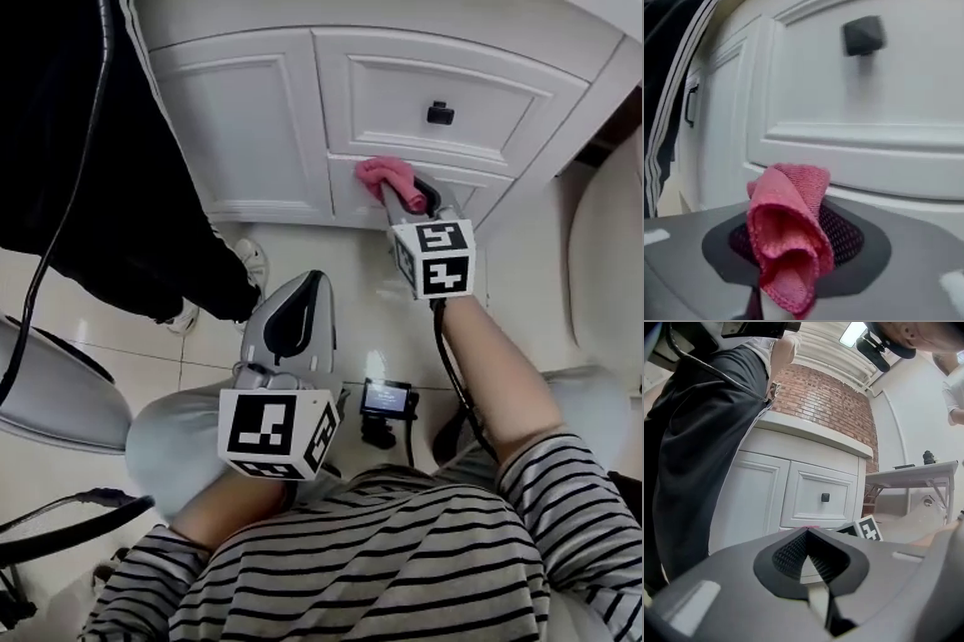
What's the distance from my viewpoint to pixel <903, 134>?
=> 3.3 in.
What's the distance from my viewpoint to pixel <778, 13>?
=> 4.4 in.
depth from camera for pixel <841, 132>
=> 4.2 in.
Range to pixel <885, 110>?
=> 3.4 in.
Depth to pixel <799, 32>, please.
=> 4.2 in.
How far does the camera sit from pixel <694, 106>?
=> 12.8 in.
What's the distance between pixel <885, 110> and pixel <799, 32>?
=> 4.8 in.
Pixel <741, 100> is how far from the camera?
=> 6.8 in.
